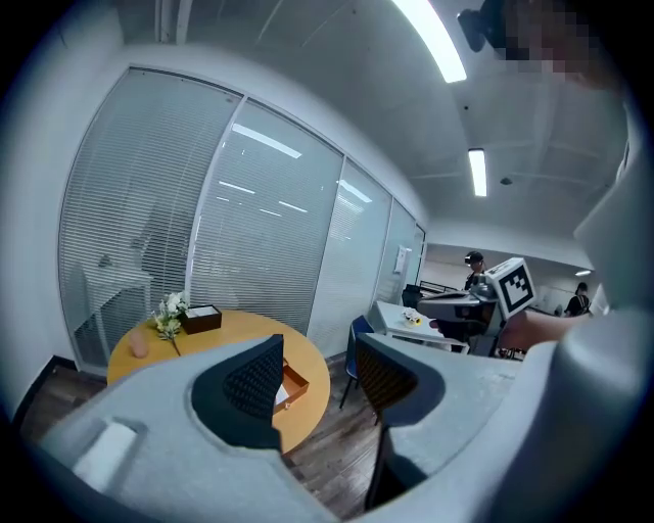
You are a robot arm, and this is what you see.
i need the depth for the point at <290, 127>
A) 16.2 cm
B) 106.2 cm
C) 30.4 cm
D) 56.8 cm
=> B
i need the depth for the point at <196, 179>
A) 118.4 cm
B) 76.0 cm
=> B
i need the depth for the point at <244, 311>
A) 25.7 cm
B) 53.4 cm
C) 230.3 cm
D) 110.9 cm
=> D
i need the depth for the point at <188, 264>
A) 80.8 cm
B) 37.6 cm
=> A
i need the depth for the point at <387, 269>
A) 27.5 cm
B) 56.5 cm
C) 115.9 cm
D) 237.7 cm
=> D
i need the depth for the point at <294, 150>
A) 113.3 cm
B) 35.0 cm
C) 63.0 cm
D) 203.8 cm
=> A
